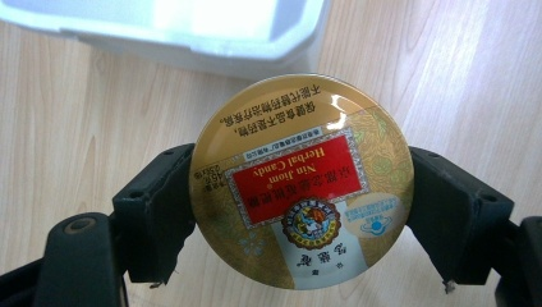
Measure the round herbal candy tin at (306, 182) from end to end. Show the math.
True size: about 6.6 cm
Endpoints: (189, 182), (412, 182)
Size in the image = 412 - 189 = 223 px
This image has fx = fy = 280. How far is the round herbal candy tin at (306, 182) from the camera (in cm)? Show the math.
Distance from the camera = focal length * true size / size in the image = 280 * 6.6 / 223 = 8.3 cm
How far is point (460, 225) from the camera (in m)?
0.068
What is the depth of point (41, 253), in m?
0.311
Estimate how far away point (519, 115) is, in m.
0.206
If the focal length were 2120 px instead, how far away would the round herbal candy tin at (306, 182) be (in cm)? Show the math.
Distance from the camera = focal length * true size / size in the image = 2120 * 6.6 / 223 = 62.7 cm
